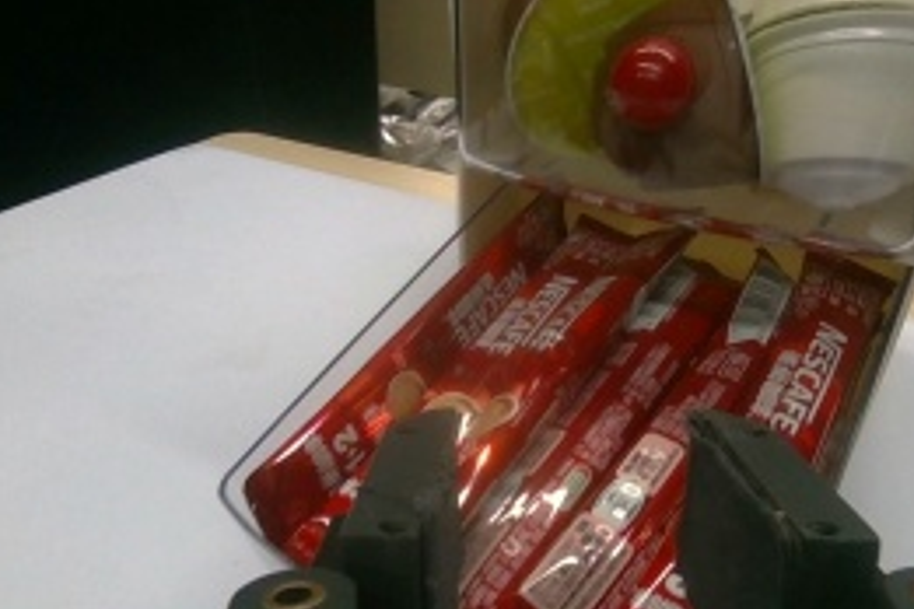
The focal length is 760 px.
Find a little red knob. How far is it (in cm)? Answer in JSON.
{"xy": [649, 78], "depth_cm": 15.5}
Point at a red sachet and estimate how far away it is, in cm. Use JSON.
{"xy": [320, 460], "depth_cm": 18.3}
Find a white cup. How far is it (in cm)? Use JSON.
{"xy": [856, 68], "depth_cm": 16.1}
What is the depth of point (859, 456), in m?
0.277
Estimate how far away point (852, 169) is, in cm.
16.9
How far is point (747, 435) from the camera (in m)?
0.094
